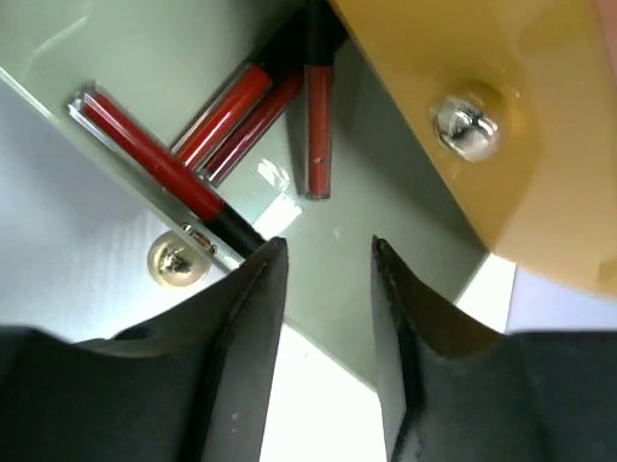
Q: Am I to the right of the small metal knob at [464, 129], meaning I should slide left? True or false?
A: false
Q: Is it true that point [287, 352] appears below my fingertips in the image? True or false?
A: True.
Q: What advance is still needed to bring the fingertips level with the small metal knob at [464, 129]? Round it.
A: Roughly 2 centimetres.
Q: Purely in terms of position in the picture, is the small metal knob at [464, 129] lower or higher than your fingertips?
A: Higher.
